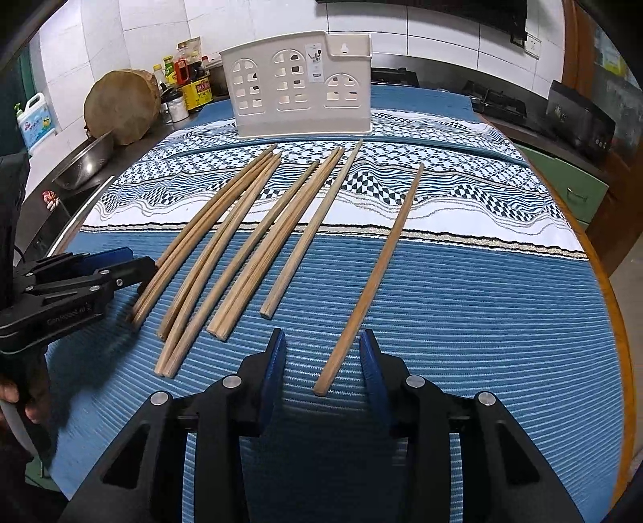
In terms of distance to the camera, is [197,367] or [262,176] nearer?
[197,367]

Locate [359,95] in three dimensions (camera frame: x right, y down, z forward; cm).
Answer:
(4.7, -21.5, 24.0)

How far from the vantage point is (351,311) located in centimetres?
14.1

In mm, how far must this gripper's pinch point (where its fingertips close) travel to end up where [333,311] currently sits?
21

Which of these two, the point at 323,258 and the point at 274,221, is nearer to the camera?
the point at 323,258

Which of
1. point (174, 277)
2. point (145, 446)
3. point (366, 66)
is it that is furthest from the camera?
point (366, 66)

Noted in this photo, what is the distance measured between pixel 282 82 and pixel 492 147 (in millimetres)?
301

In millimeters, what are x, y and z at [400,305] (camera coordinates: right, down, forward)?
(47, 19, 141)

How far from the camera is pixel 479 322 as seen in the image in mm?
127

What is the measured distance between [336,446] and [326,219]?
6.08 inches

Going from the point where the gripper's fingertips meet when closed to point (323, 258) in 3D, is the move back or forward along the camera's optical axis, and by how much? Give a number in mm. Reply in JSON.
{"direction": "forward", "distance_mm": 38}

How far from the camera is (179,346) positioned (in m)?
0.129

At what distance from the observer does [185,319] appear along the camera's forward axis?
0.465 feet

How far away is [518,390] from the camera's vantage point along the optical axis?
9.7cm

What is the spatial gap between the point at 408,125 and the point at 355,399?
0.367 metres

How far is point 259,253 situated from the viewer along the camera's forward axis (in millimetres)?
167

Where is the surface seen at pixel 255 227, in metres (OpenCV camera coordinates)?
(-0.052, -0.037, 0.192)

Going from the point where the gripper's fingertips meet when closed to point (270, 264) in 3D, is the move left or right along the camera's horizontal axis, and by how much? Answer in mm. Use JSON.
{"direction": "left", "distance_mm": 35}

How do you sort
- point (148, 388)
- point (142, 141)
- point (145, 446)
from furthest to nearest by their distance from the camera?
point (142, 141), point (148, 388), point (145, 446)

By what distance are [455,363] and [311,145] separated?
27.5 cm

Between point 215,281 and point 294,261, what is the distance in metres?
0.058

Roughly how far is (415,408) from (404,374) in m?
0.019

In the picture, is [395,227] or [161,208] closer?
[395,227]

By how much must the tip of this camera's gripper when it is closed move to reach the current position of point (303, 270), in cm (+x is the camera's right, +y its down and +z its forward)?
(-1.2, -3.9, 3.3)

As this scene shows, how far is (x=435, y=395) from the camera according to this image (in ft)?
0.222

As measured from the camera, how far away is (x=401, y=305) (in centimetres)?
14.0

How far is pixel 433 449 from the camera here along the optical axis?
47 mm
